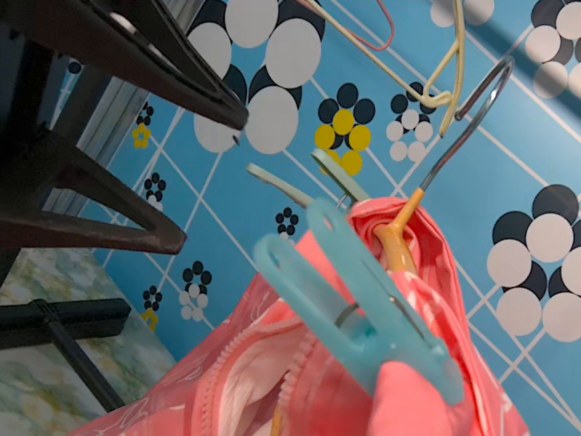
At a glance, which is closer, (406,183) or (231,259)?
(406,183)

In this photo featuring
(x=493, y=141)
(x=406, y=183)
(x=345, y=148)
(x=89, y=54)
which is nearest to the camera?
(x=89, y=54)

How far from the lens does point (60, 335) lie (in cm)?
66.6

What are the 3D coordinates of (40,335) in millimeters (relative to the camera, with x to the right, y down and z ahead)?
(-288, 138, 662)

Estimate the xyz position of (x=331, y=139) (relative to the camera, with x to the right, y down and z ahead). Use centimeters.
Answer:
(6.7, -10.3, 72.6)

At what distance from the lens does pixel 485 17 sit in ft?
2.051

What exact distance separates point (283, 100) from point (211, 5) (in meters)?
0.200

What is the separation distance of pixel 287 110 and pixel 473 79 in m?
0.276

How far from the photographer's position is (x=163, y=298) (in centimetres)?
85.9

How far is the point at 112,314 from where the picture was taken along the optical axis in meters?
0.745

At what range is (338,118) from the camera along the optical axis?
0.724 metres

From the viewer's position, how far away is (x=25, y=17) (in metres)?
0.190

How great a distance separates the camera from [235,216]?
0.802 m

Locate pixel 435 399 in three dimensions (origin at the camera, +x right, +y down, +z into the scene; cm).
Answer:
(3.2, 3.8, 10.1)

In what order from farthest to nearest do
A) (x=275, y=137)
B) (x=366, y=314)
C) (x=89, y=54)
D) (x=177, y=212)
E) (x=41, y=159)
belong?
(x=177, y=212)
(x=275, y=137)
(x=41, y=159)
(x=89, y=54)
(x=366, y=314)

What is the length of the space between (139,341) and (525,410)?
1.872 feet

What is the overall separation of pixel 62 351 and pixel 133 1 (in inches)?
21.21

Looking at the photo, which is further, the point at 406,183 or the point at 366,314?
the point at 406,183

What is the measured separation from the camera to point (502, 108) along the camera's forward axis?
59.8 cm

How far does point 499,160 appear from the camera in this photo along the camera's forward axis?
1.938ft

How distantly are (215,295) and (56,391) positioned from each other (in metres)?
0.250

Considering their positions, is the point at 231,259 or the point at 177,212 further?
the point at 177,212

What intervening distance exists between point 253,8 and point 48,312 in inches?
19.34
